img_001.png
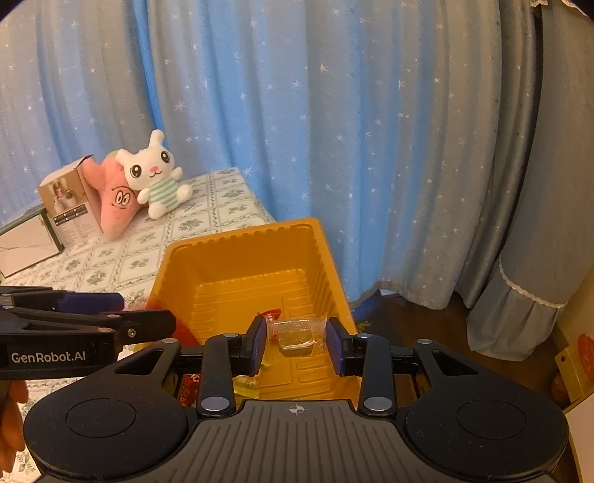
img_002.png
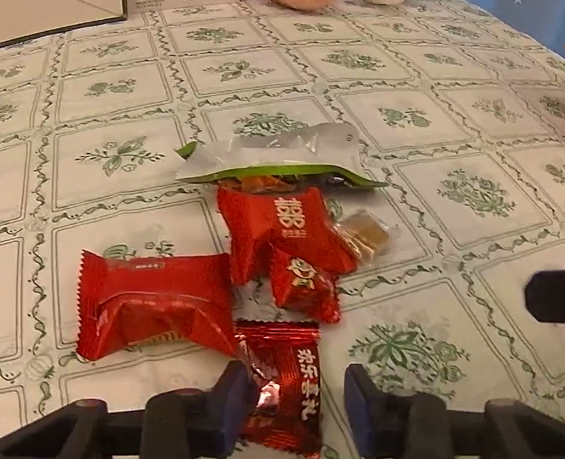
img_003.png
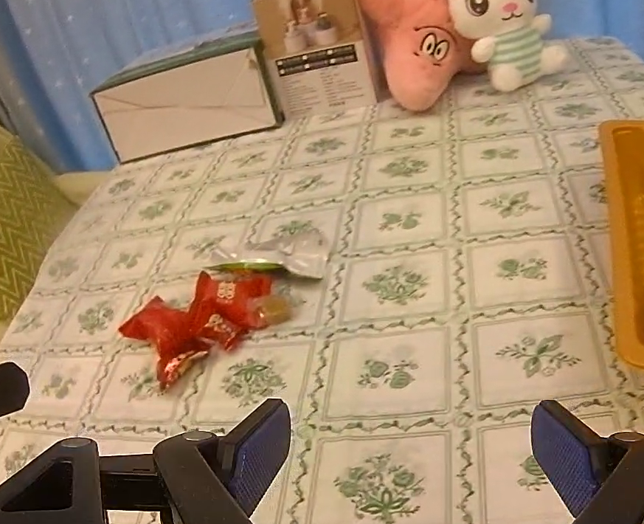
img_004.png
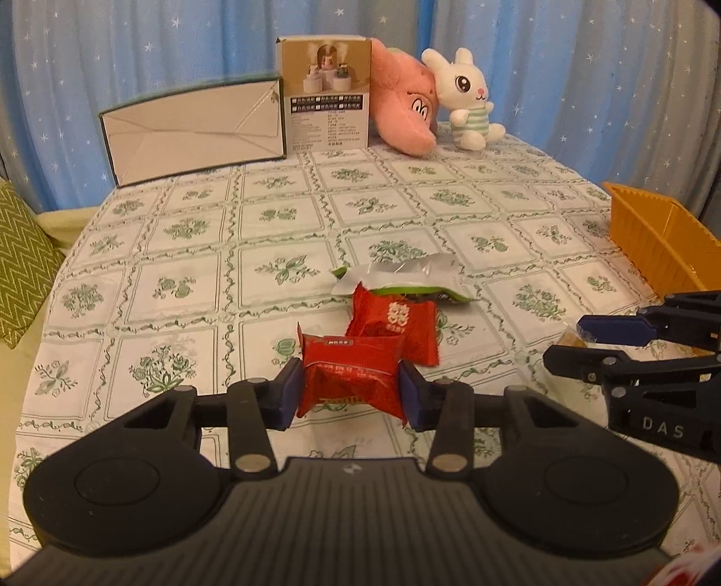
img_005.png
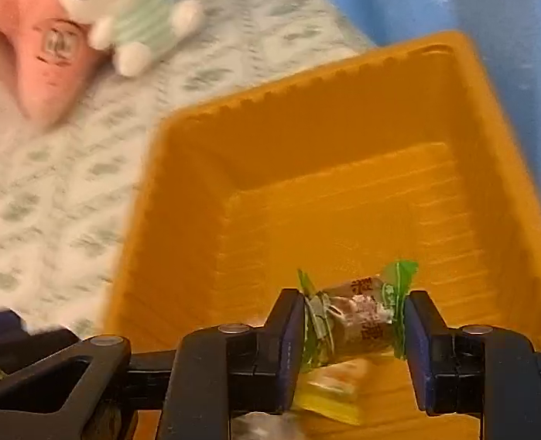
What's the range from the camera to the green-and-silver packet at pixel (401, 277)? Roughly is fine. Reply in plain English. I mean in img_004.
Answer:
The distance from the camera to the green-and-silver packet at pixel (401, 277) is 25cm.
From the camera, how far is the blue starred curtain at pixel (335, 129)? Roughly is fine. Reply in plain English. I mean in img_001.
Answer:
The distance from the camera to the blue starred curtain at pixel (335, 129) comes out to 73cm.
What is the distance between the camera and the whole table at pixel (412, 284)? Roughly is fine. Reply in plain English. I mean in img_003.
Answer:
Looking through the camera, the whole table at pixel (412, 284) is about 43cm away.
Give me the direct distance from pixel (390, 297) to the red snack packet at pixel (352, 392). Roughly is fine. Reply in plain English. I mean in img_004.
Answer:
The real-world distance between pixel (390, 297) and the red snack packet at pixel (352, 392) is approximately 11cm.
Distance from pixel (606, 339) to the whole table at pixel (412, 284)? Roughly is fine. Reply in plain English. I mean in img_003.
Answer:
The whole table at pixel (412, 284) and pixel (606, 339) are 16cm apart.
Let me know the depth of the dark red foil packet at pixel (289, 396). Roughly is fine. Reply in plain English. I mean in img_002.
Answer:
From where the picture was taken, the dark red foil packet at pixel (289, 396) is about 15cm away.
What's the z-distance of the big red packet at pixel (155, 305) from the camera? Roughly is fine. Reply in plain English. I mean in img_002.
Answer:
Looking through the camera, the big red packet at pixel (155, 305) is about 16cm away.
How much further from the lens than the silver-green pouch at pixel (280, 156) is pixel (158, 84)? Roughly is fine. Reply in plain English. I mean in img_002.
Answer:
Depth-wise, pixel (158, 84) exceeds the silver-green pouch at pixel (280, 156) by 8cm.
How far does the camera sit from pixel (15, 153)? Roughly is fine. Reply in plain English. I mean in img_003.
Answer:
The depth of pixel (15, 153) is 131cm.
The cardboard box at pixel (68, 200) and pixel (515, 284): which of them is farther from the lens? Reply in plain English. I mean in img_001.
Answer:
In terms of distance to the camera, between the cardboard box at pixel (68, 200) and pixel (515, 284) the larger belongs to pixel (515, 284).
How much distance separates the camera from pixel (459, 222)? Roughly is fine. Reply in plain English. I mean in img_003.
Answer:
Looking through the camera, pixel (459, 222) is about 47cm away.
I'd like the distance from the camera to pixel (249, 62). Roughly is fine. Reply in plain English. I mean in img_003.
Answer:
From the lens, pixel (249, 62) is about 69cm away.
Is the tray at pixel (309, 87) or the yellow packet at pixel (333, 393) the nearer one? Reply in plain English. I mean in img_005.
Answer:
Measured from the camera, the closer of the tray at pixel (309, 87) and the yellow packet at pixel (333, 393) is the yellow packet.
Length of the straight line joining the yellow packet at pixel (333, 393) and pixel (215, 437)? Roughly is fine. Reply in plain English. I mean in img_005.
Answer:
Going straight from the yellow packet at pixel (333, 393) to pixel (215, 437) covers 21cm.
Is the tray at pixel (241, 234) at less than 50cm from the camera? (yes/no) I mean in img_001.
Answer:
yes
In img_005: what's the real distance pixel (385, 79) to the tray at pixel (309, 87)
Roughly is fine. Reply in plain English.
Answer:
The straight-line distance between pixel (385, 79) and the tray at pixel (309, 87) is 5cm.
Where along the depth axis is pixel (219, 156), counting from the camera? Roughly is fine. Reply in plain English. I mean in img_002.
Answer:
Along the camera's viewing axis, pixel (219, 156) is 23cm out.
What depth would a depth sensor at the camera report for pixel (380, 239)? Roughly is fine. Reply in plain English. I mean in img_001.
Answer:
Pixel (380, 239) is at a depth of 106cm.
